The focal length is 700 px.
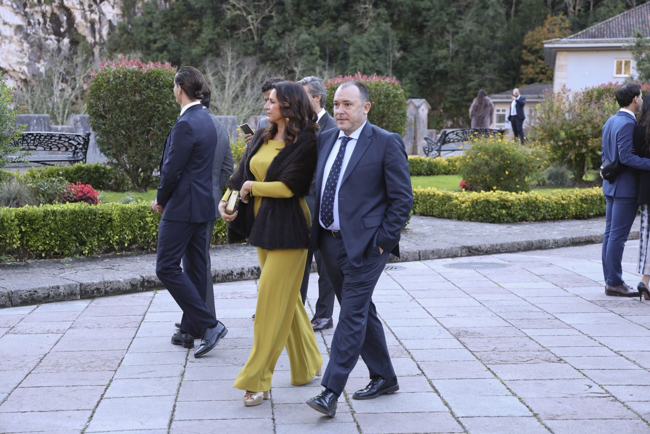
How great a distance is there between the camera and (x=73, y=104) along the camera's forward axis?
28969 millimetres

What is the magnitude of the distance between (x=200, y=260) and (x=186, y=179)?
2.15ft

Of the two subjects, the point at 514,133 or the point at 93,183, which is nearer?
the point at 93,183

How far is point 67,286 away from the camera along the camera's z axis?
21.3 feet

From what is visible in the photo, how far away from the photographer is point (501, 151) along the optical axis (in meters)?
12.3

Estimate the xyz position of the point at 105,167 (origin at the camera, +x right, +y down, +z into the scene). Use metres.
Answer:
(-3.80, -0.86, 12.16)

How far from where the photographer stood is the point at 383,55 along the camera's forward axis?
50000 mm

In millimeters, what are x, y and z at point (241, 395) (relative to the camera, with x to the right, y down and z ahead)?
(-488, 1040, 4102)

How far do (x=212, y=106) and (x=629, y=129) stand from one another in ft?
81.7

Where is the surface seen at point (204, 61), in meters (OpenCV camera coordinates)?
(-8.28, -10.68, 48.38)

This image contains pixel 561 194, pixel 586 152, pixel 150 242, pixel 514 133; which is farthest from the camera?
pixel 514 133

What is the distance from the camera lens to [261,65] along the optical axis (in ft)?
157

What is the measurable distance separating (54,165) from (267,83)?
26.6 ft

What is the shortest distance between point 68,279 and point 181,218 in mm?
2538

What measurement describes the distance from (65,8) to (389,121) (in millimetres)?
45656

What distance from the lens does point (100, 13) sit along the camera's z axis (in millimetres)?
55062

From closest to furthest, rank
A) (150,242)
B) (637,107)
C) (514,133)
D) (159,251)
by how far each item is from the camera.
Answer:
(159,251)
(637,107)
(150,242)
(514,133)

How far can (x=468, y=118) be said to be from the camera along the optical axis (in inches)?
1983

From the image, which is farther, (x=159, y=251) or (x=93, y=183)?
(x=93, y=183)

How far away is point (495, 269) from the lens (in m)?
8.11

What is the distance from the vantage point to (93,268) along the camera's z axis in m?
7.26

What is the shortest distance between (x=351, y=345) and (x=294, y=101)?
1.38 meters

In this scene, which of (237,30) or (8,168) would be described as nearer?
(8,168)
